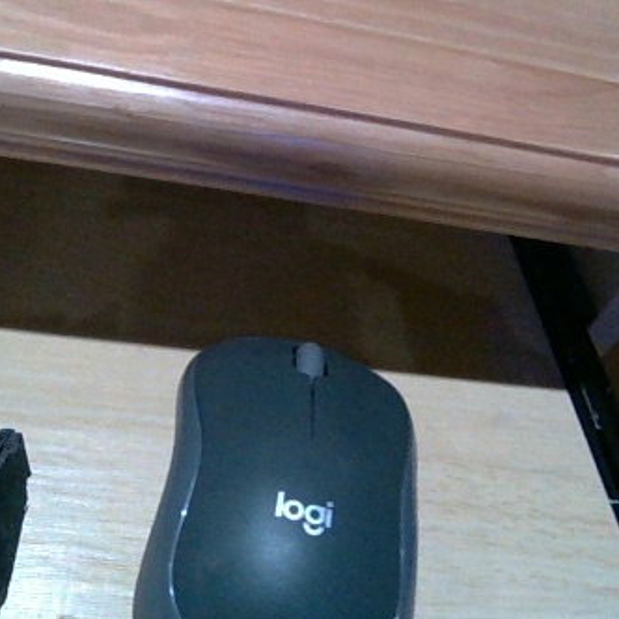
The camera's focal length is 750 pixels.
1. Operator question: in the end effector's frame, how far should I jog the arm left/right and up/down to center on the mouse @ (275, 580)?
left 0.5 cm, down 4.3 cm
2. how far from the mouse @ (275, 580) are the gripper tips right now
4.5 cm
